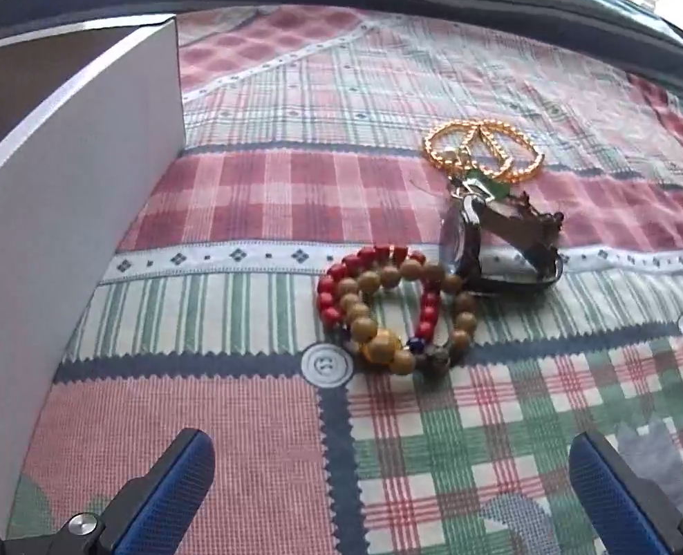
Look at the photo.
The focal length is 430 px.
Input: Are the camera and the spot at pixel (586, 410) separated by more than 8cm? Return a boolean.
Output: true
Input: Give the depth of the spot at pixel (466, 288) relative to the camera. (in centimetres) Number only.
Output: 21.6
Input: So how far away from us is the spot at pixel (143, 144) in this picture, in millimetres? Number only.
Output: 228
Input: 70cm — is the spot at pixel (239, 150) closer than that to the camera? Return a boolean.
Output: true
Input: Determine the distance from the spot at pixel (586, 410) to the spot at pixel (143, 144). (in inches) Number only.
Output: 11.3
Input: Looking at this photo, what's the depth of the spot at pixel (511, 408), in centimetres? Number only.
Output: 18.3
